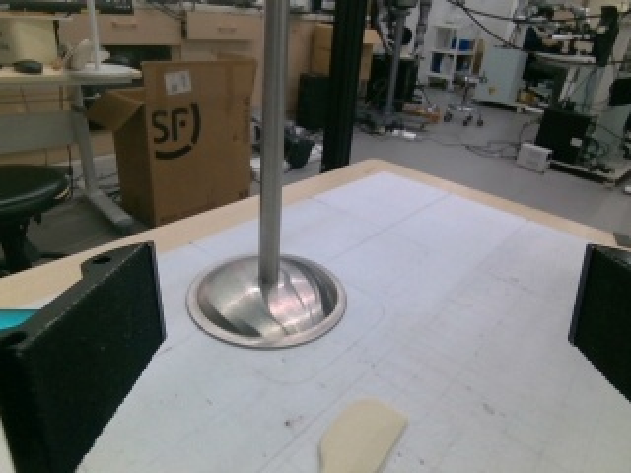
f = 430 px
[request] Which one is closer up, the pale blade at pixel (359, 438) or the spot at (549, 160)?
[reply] the pale blade at pixel (359, 438)
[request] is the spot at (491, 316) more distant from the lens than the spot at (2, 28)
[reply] no
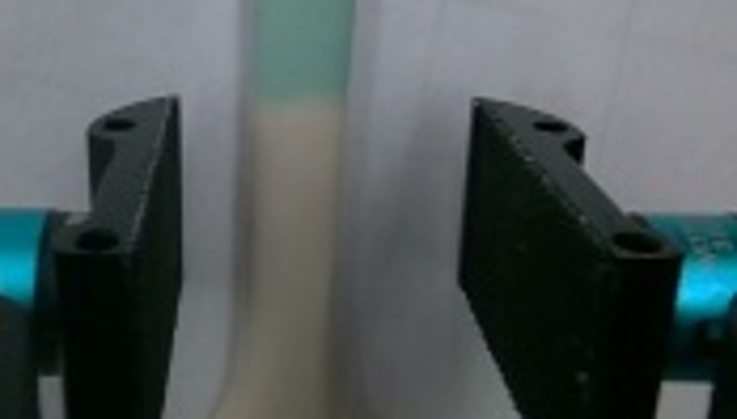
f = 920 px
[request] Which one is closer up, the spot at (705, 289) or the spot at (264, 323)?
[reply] the spot at (705, 289)
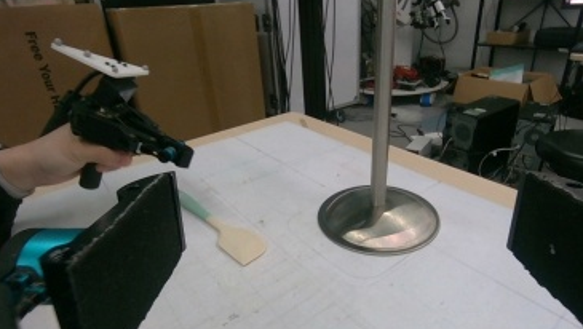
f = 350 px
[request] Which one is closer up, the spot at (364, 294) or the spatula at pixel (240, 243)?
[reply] the spot at (364, 294)
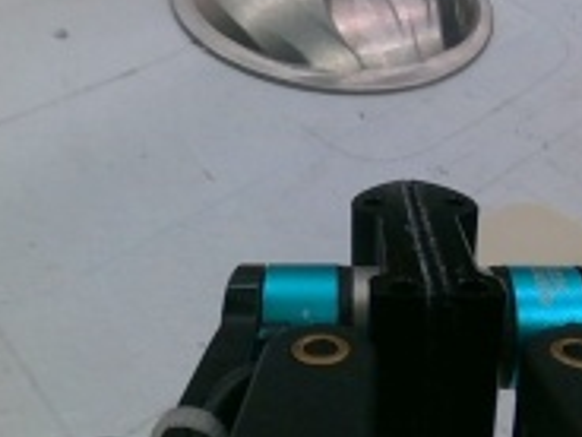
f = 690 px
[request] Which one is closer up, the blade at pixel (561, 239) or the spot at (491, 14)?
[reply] the blade at pixel (561, 239)
